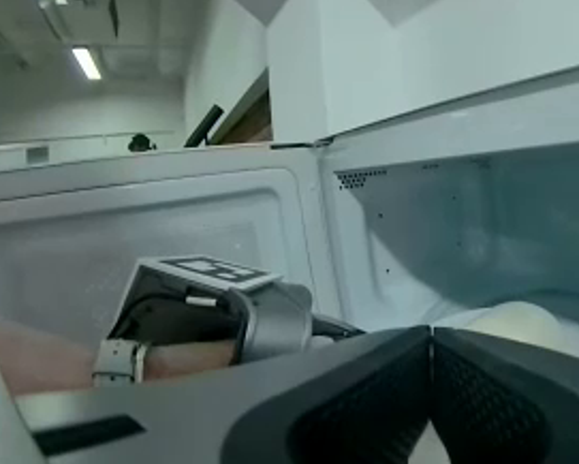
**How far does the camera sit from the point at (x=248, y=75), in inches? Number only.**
58.7

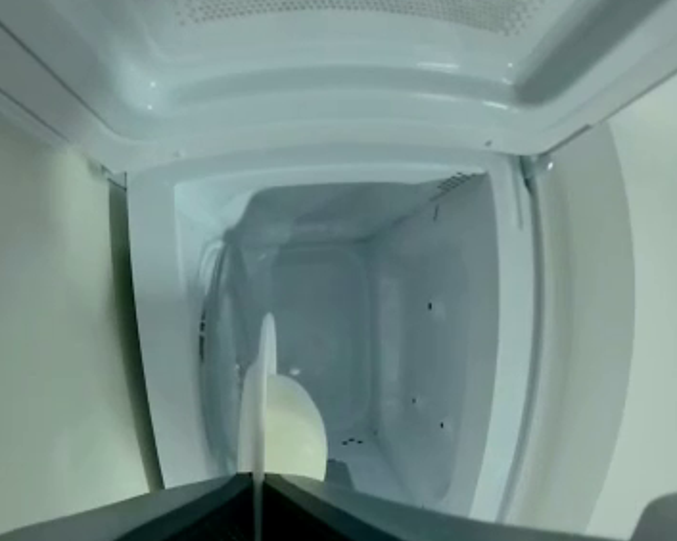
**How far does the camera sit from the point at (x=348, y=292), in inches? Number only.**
16.4

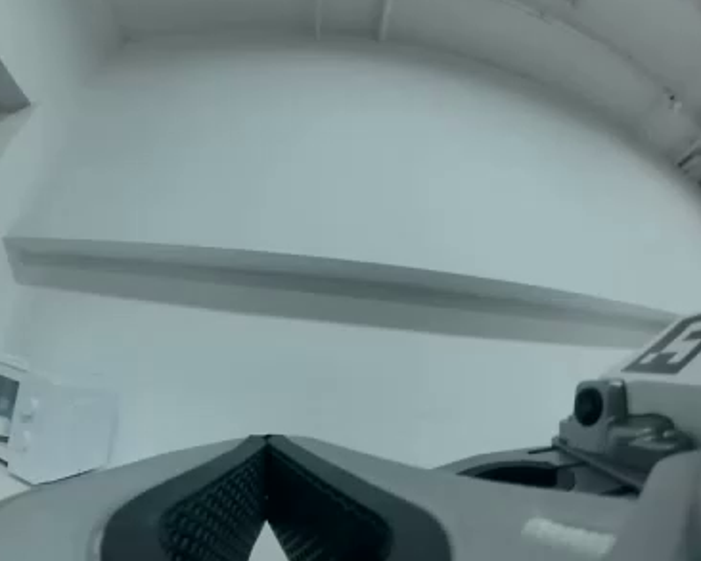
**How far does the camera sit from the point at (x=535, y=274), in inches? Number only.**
39.0

